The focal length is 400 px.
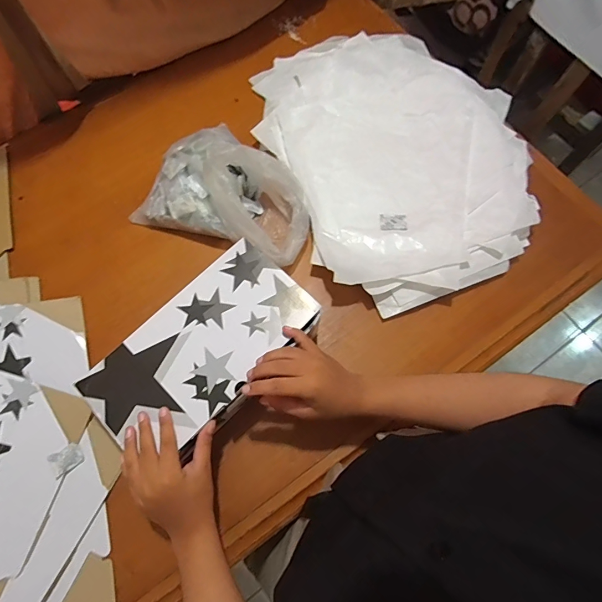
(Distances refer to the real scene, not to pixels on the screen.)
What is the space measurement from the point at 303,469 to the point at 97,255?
460 mm

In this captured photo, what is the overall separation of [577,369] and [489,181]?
41.70 inches

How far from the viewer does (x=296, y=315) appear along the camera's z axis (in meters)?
0.49

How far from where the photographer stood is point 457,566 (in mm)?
422

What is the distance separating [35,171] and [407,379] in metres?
0.69

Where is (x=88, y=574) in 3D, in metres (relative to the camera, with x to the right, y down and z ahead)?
(-0.268, 0.346, 0.482)

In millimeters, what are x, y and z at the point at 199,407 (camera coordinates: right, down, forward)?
(-119, 125, 457)

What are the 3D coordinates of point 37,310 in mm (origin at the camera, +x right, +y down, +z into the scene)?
(-391, 15, 570)

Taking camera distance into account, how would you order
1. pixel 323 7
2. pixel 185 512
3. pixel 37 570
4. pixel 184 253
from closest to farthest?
pixel 185 512
pixel 37 570
pixel 184 253
pixel 323 7

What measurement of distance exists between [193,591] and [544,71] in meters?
1.70

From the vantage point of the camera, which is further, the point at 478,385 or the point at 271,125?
the point at 271,125

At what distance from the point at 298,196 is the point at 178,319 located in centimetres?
26.7

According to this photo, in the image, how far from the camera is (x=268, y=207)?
0.65 m

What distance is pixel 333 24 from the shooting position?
80.5 cm

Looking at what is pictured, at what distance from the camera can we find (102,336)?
57.3 centimetres

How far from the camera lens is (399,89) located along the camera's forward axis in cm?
71.0

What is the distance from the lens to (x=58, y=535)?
0.48 m

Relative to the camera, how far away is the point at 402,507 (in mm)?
451

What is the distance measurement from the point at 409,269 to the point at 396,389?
0.672 ft

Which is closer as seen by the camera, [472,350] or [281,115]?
[472,350]

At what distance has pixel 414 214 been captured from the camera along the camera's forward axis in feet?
2.07

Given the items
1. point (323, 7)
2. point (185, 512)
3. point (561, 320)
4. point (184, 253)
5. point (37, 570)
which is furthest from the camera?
point (561, 320)

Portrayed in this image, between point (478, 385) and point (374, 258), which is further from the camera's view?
point (374, 258)
